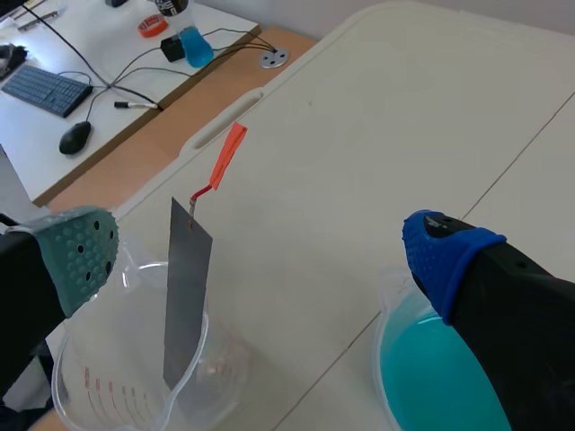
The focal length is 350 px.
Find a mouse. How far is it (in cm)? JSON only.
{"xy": [75, 139], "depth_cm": 81.0}
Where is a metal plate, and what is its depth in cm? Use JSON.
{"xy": [270, 60], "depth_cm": 81.7}
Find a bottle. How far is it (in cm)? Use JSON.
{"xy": [204, 51], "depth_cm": 86.0}
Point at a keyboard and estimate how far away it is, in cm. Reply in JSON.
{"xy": [55, 93], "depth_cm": 96.9}
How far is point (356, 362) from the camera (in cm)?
23.5
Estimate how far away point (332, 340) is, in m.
0.247
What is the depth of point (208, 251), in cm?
16.8
